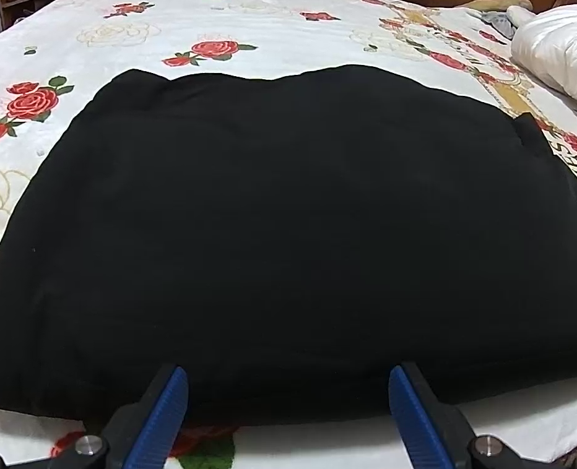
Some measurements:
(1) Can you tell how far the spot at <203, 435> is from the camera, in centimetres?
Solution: approximately 20cm
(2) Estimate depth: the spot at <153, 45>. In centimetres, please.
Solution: approximately 63cm
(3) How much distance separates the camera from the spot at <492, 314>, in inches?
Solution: approximately 8in
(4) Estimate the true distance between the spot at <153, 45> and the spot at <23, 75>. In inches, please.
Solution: approximately 10in
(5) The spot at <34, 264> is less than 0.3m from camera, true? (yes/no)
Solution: yes
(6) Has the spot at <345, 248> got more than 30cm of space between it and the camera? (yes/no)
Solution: no
